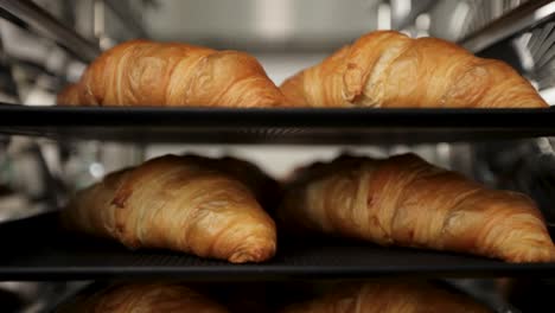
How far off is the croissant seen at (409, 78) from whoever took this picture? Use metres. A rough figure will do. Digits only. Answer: 0.52
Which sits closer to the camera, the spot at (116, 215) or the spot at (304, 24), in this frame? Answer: spot at (116, 215)
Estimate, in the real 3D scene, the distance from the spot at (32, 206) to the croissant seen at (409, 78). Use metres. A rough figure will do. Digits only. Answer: 0.28
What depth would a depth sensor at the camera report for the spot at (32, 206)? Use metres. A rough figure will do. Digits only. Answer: 0.62
